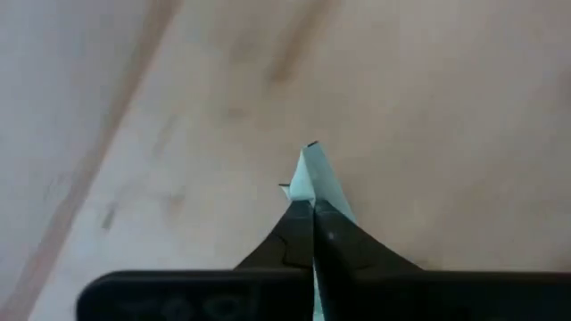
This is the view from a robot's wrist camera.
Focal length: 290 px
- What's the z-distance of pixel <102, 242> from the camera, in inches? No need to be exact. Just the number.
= 5
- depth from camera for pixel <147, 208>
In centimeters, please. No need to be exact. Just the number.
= 12
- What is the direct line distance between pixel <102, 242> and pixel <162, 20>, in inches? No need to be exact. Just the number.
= 4
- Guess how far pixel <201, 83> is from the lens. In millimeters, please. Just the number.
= 101
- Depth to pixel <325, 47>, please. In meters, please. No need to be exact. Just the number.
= 0.10
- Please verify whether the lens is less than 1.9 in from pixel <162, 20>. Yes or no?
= no
